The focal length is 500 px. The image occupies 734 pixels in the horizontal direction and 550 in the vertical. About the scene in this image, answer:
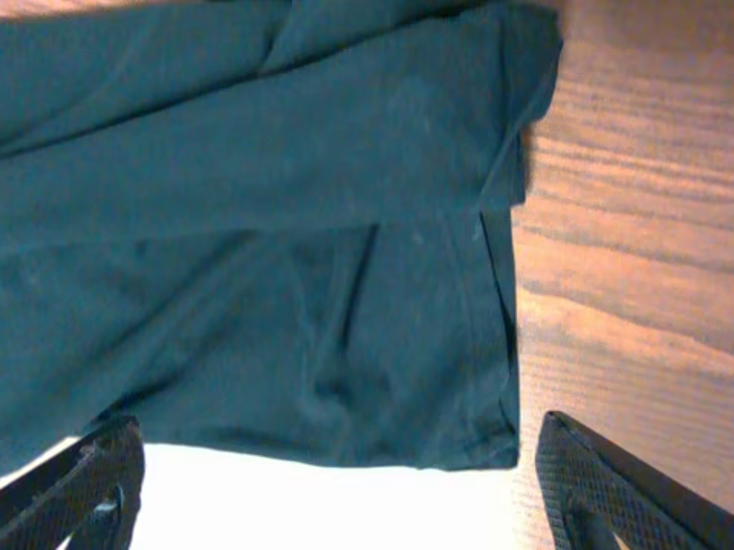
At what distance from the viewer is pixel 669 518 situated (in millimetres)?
63

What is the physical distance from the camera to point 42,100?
0.836ft

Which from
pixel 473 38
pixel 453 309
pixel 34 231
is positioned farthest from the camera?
pixel 34 231

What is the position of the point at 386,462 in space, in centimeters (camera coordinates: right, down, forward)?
(1.0, 9.7, 25.8)

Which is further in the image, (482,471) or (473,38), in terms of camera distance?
(482,471)

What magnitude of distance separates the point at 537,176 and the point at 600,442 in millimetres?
165

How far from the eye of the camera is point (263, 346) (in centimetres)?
25.9

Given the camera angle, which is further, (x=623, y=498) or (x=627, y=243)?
(x=627, y=243)

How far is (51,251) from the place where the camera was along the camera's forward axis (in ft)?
0.89

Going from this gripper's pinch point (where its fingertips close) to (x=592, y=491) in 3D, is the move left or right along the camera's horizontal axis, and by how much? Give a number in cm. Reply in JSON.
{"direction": "right", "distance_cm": 3.9}

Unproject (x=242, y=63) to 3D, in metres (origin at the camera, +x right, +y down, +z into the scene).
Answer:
(-0.060, -0.102, 0.234)

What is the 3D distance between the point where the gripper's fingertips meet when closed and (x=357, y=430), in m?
0.17

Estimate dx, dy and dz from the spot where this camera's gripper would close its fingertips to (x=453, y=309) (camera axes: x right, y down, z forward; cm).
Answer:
(4.7, -1.8, 14.6)

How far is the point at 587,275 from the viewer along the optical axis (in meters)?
0.23

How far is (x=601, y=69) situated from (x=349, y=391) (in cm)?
18.6

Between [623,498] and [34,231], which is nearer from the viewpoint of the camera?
[623,498]

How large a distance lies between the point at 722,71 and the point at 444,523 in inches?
9.59

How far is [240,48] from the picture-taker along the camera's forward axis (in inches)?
9.18

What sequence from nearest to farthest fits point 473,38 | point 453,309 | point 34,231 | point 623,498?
point 623,498 → point 473,38 → point 453,309 → point 34,231

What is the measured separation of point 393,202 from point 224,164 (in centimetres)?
8.8

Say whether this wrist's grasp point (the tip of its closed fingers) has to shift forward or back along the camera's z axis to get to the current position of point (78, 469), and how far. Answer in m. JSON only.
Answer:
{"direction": "back", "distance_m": 0.023}

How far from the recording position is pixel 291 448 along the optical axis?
26.6 cm

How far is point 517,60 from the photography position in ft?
0.69

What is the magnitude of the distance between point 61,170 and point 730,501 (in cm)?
37.1

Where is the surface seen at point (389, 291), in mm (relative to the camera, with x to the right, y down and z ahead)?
(10, 8, 244)

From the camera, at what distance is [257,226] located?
0.25 m
